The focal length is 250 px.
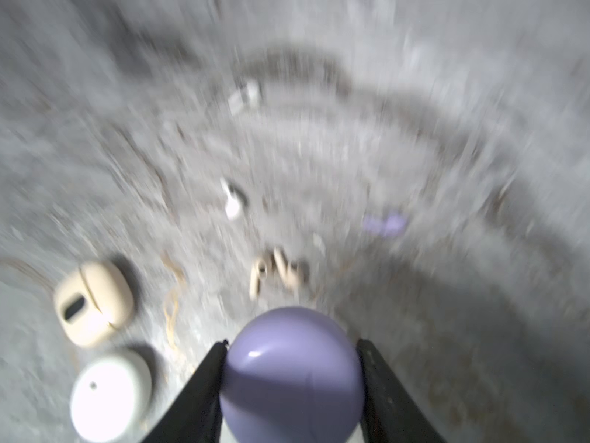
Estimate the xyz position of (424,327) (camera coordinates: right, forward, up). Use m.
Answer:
(0.091, 0.177, -0.070)

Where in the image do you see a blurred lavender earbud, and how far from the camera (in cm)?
(395, 222), 19.6 cm

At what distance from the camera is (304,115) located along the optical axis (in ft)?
0.74

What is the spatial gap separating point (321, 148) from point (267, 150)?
0.158 feet

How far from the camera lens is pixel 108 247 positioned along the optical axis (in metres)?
0.20

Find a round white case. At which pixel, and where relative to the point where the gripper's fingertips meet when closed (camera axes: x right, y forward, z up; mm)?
[111, 395], offset (-115, 63, -55)

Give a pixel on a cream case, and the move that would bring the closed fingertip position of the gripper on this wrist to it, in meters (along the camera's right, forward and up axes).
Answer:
(94, 304), offset (-0.137, 0.075, -0.005)

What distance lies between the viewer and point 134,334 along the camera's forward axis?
186 mm

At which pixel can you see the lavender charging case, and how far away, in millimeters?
[291, 383], 75 millimeters

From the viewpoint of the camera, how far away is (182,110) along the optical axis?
0.24m

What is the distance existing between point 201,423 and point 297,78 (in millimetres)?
250

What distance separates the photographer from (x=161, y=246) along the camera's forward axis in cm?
20.2

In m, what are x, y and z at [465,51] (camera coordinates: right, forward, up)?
(0.162, 0.234, 0.151)

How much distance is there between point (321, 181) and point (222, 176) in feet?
0.28

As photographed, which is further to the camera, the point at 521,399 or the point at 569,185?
the point at 569,185

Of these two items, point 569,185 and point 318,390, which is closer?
point 318,390

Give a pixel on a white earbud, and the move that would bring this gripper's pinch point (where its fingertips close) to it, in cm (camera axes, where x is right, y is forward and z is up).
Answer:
(232,201), offset (-4.8, 10.1, 6.3)

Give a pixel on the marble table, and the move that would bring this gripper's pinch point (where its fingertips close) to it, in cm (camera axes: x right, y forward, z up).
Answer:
[486,115], offset (16.9, 12.0, 13.4)

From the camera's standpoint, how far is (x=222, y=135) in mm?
226

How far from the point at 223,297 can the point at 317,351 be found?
0.13 meters

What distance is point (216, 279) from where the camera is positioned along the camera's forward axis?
19.3cm

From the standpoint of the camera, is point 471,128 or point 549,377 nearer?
point 549,377

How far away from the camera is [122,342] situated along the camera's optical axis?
185 mm
